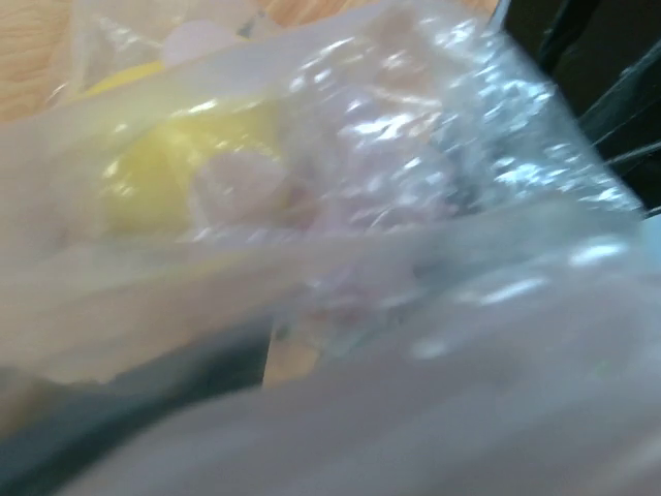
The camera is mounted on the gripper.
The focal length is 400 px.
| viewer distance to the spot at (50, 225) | 134 millimetres |
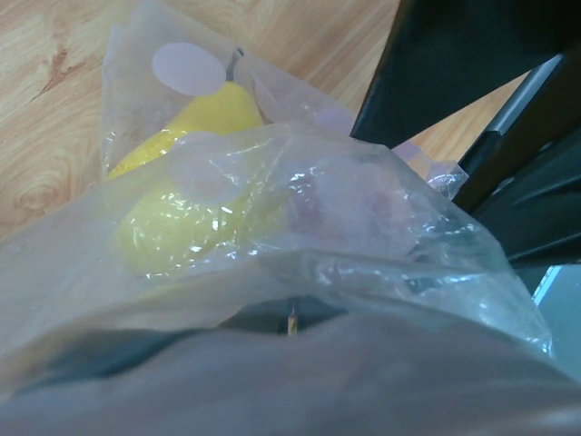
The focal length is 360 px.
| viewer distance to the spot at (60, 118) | 171 millimetres |
